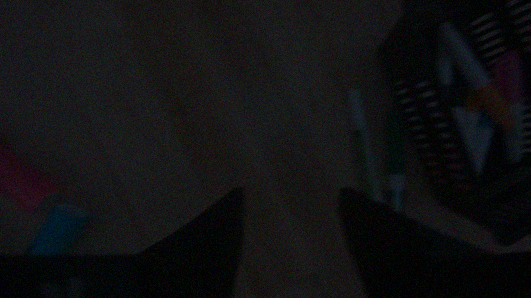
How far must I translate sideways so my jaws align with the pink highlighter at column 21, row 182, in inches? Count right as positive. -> -6
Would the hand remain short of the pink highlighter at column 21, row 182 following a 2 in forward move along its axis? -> no
